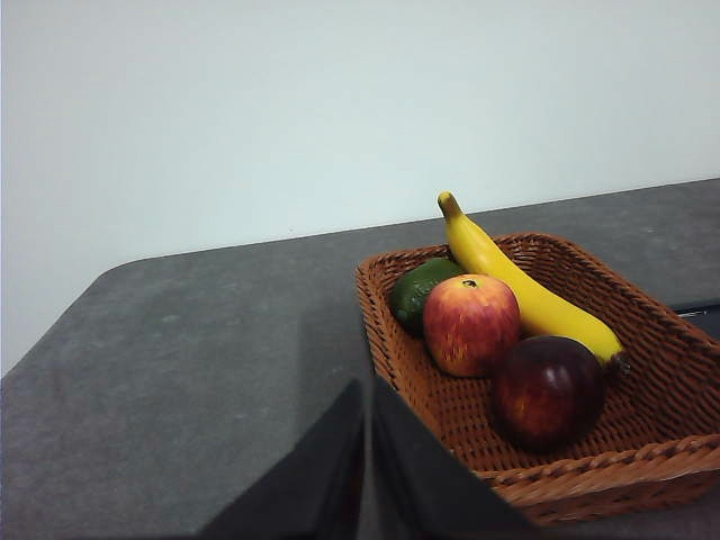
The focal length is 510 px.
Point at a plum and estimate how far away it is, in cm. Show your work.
Pixel: (548, 392)
Edge pixels: (510, 434), (584, 348)
Apparent span = √((584 − 510)² + (434 − 348)²) = 113 px
Real span ≈ 6.5 cm
Depth = focal length × real span ÷ apparent span = 510 × 6.5 ÷ 113 = 29.3 cm
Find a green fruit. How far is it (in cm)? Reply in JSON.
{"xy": [419, 288], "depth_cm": 41.3}
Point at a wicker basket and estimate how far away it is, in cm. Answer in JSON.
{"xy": [630, 456], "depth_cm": 22.4}
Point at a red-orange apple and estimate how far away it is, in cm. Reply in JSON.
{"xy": [471, 322], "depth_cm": 34.4}
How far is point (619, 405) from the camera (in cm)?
33.1
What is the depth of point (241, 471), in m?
0.33
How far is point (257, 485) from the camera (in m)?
0.08
